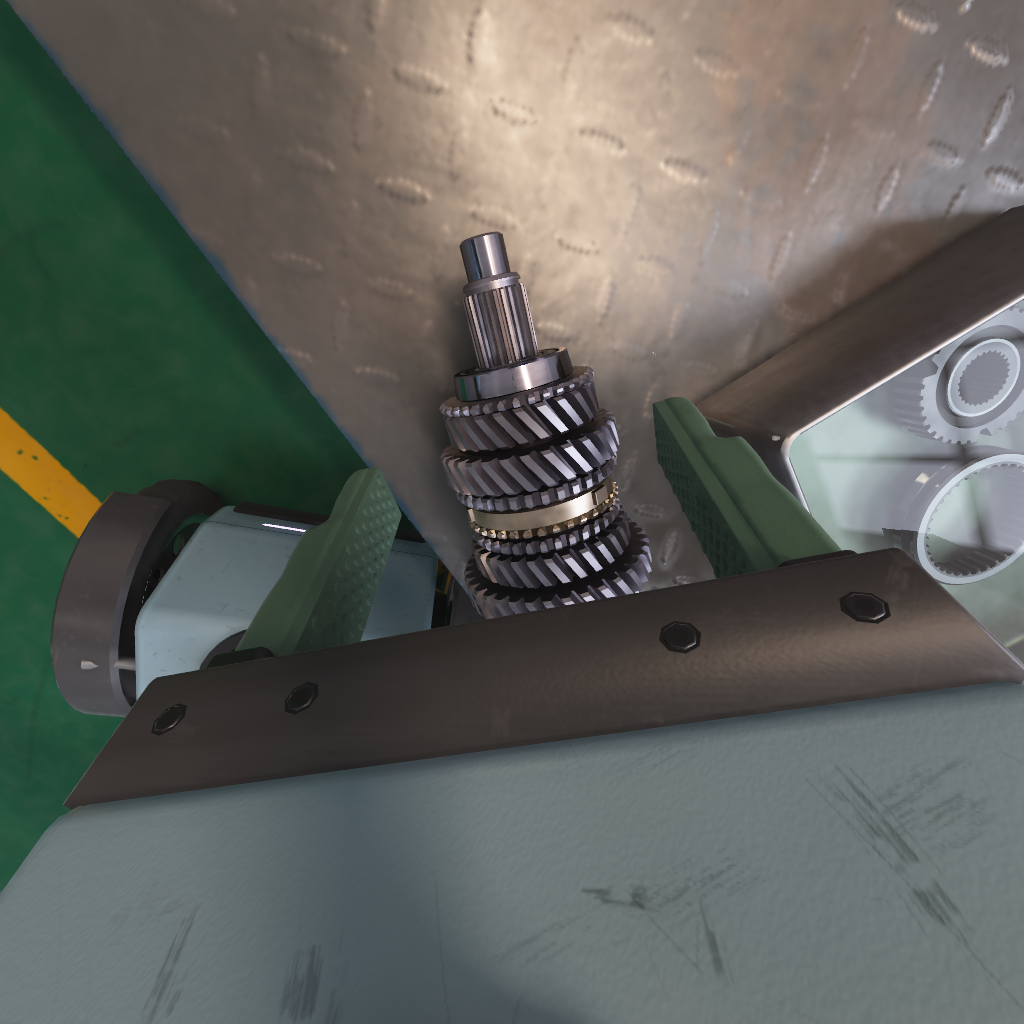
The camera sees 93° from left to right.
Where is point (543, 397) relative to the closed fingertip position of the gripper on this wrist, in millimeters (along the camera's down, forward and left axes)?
(-26, 21, -10)

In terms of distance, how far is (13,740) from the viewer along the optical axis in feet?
3.316

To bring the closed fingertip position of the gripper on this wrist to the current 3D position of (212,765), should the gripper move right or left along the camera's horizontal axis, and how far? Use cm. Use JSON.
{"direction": "left", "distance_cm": 3.9}

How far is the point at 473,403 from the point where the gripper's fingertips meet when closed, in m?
0.044

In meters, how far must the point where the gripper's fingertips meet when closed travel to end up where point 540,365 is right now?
0.048

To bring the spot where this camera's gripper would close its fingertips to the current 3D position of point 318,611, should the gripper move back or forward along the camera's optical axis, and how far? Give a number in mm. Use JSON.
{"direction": "back", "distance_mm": 48}

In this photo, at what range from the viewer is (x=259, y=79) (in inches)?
7.50

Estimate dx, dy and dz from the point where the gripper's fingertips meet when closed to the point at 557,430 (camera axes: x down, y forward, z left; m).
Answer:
(-0.015, 0.028, -0.015)

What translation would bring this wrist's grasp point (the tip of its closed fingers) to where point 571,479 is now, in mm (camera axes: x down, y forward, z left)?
(3, 29, -21)

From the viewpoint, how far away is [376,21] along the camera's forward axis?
7.42 inches

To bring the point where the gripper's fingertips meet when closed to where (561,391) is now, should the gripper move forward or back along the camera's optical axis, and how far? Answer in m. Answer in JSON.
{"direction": "forward", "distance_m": 0.023}

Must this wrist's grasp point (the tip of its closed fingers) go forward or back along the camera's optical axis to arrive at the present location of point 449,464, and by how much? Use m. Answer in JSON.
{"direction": "forward", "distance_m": 0.042}

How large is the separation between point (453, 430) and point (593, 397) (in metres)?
0.058

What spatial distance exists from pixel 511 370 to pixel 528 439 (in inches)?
1.02

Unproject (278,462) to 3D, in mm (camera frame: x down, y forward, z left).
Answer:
(-90, 871, 424)

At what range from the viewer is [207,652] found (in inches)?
22.78

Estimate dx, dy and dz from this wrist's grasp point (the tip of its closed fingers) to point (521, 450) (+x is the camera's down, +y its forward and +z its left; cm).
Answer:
(-0.9, 3.7, -0.2)

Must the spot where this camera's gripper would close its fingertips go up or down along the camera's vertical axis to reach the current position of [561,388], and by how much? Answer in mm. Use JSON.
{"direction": "up", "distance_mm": 29}

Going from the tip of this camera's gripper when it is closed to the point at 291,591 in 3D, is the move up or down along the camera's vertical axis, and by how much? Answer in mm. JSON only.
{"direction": "down", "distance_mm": 33}

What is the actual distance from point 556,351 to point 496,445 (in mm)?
50
